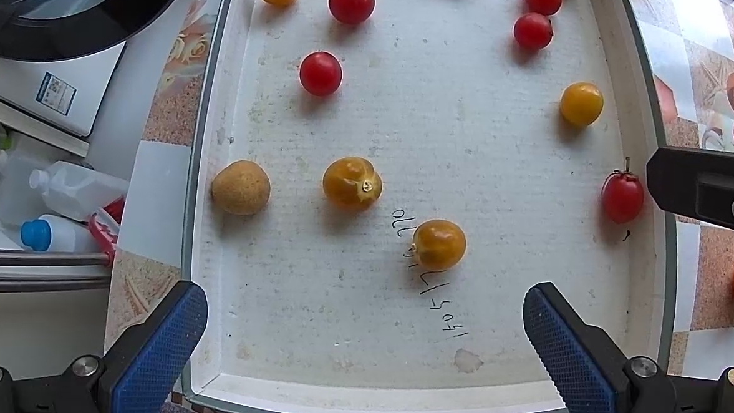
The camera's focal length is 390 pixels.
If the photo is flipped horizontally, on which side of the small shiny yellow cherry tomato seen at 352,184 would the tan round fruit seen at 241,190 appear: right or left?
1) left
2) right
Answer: 2)
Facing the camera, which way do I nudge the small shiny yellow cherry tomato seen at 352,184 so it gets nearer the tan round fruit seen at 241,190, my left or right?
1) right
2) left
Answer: 1)
